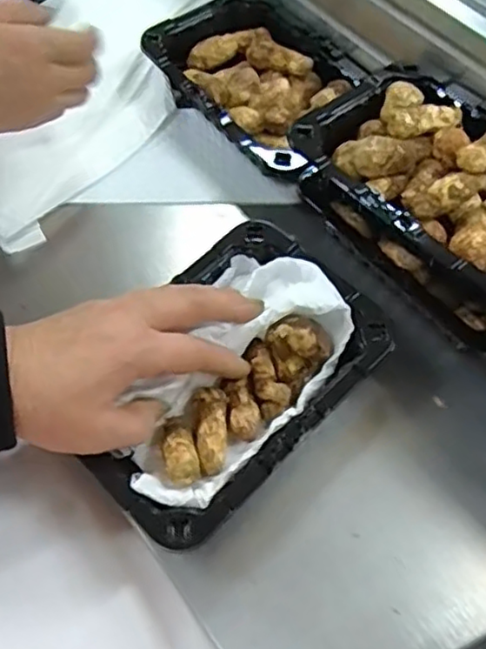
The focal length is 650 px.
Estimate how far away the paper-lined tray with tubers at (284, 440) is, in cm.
38.4
